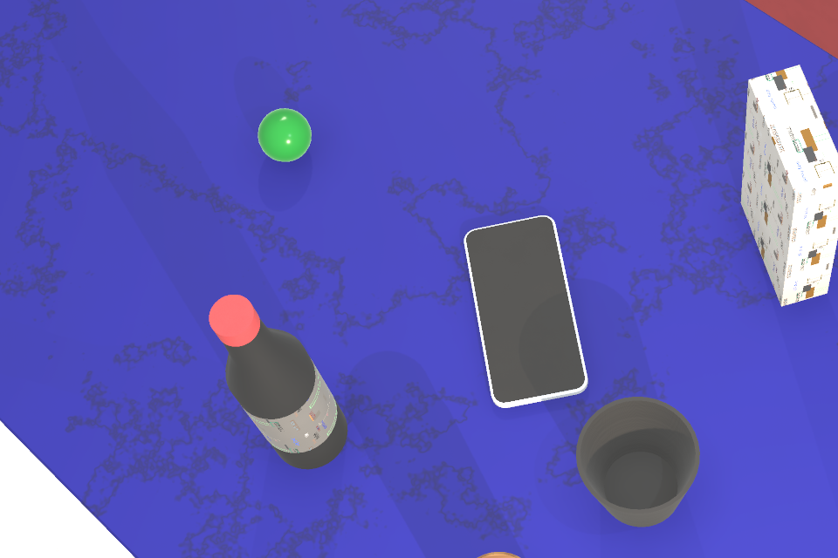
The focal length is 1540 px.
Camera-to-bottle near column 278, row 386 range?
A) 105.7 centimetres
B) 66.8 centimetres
A
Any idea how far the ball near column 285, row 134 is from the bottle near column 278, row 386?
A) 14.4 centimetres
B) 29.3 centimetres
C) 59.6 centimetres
B
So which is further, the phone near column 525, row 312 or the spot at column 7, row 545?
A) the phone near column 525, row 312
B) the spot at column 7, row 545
B
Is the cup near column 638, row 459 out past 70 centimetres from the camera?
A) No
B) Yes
B
